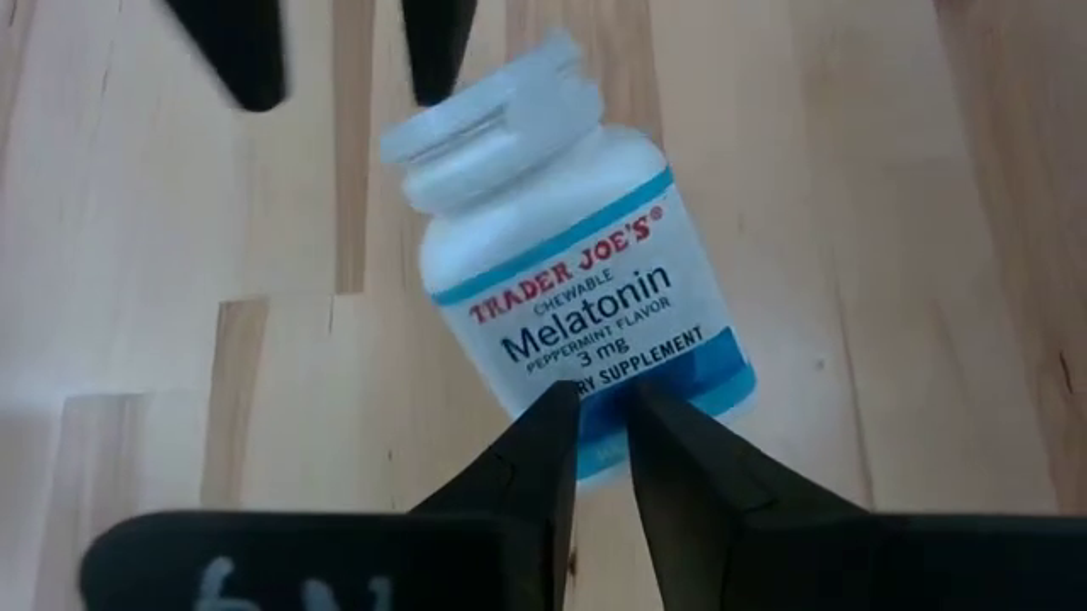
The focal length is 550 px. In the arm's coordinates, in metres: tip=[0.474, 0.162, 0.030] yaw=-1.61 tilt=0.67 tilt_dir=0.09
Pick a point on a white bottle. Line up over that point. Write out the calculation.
White bottle: pixel (571, 282)
Where the gripper would land: (608, 403)
Error right in the image ~ -0.007 m
Error up in the image ~ 0.020 m
Image right, in the arm's axes = (cos(yaw), sin(yaw)) = (cos(-1.61), sin(-1.61)) = (-0.039, -0.999)
Image up, in the arm's axes = (-sin(yaw), cos(yaw)) = (0.999, -0.039)
Move = error right * image right + error up * image up = -0.007 * (-0.039, -0.999) + 0.020 * (0.999, -0.039) = (0.020, 0.006) m
Target = tip + move = (0.474, 0.162) + (0.020, 0.006) = (0.494, 0.168) m
Length of the move = sqrt(0.020**2 + 0.006**2) = 0.021 m
Lined up already (within 0.02 m)? 0.021 >= 0.02, so no
